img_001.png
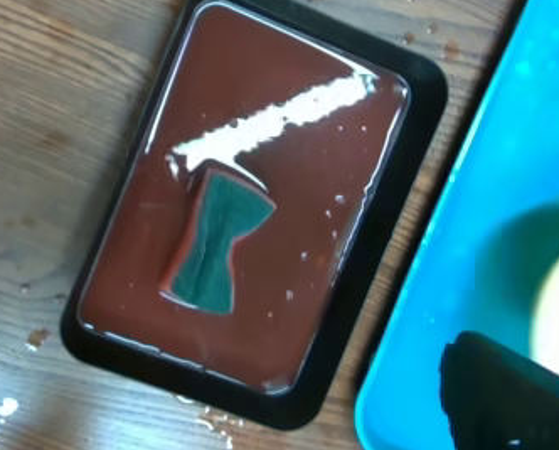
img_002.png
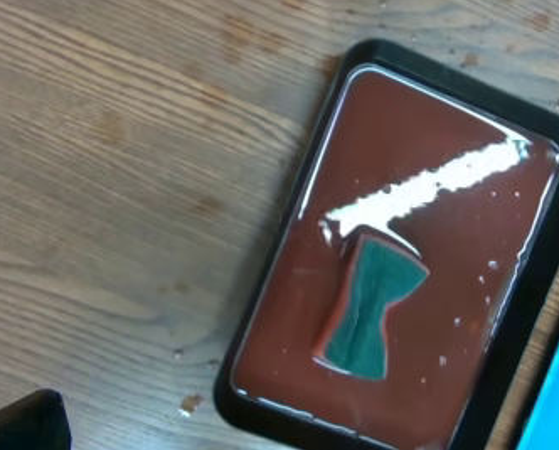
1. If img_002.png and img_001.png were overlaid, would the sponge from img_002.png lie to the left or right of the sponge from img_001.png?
right
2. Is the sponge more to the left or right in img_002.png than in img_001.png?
right
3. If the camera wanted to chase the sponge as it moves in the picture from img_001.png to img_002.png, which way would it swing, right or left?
right
